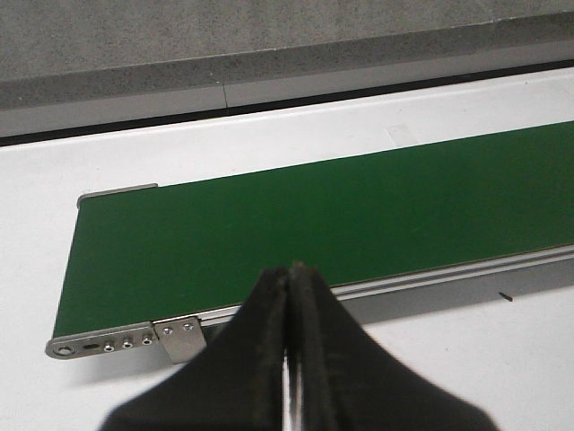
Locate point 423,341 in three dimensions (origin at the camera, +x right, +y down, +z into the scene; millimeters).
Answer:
(120, 128, 389)

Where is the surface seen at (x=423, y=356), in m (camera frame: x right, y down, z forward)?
(0.117, 0.138, 0.380)

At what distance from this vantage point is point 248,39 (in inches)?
23.39

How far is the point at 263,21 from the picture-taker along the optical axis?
2.051 ft

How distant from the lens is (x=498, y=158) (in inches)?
17.58

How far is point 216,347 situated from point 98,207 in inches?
15.29

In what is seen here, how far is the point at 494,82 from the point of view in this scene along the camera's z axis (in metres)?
0.662

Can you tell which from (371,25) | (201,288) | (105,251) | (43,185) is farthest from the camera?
(371,25)

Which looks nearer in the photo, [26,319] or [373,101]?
[26,319]

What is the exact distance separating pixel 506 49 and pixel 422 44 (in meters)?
0.137

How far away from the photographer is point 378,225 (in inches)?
15.55

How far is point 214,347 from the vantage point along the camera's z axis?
0.079 meters

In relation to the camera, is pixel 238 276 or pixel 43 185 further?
pixel 43 185

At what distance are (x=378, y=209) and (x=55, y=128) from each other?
465 mm

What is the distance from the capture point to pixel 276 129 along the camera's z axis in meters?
0.609

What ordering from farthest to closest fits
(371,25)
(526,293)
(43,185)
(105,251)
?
(371,25) > (43,185) > (526,293) > (105,251)

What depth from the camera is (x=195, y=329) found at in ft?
1.151

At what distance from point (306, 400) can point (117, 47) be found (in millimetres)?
607

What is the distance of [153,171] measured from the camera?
0.561 meters

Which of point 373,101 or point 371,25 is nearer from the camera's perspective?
point 371,25

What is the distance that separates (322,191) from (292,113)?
0.236 metres

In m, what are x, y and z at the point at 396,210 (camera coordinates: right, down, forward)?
(0.101, 0.014, 0.406)

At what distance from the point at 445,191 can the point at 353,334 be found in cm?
36.3
